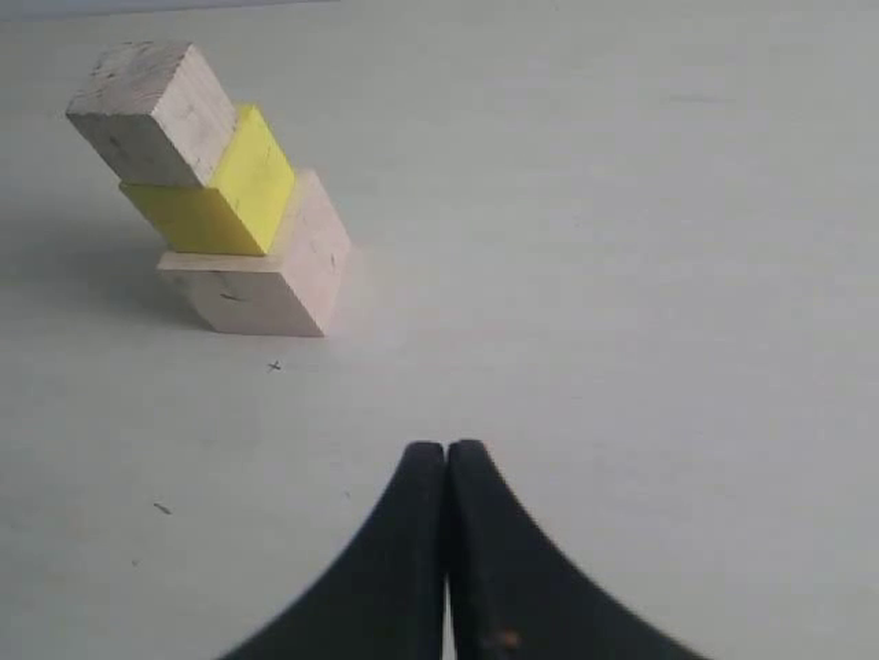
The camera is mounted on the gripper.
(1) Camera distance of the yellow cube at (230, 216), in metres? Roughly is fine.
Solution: 0.36 metres
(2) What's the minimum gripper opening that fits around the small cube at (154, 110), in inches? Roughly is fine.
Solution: 3 inches
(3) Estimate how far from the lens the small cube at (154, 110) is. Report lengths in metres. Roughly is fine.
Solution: 0.30 metres
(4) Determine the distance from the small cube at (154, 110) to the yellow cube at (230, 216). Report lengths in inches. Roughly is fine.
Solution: 3 inches
